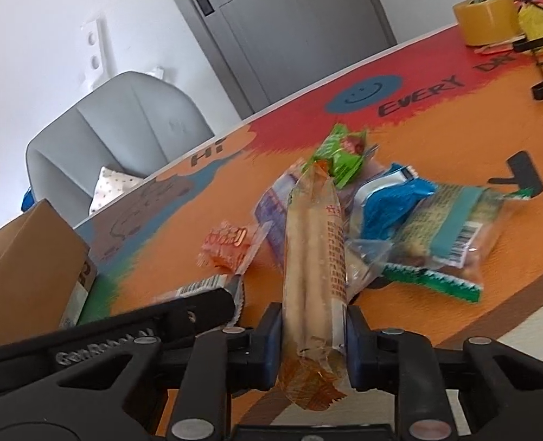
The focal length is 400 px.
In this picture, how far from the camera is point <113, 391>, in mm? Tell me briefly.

Point <113, 391> lies at roughly 68 mm from the camera.

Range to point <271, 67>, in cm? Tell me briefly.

In camera coordinates, point <271, 67> has a depth of 184.7 cm.

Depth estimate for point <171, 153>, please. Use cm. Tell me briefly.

In camera coordinates, point <171, 153> has a depth of 100.3 cm.

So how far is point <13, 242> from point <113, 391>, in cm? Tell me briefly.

Taking depth into account, point <13, 242> and point <113, 391> are 30.5 cm apart.

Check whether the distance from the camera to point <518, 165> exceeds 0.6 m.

No

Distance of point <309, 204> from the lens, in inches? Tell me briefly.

The range from the camera to point <309, 204> is 6.2 in.

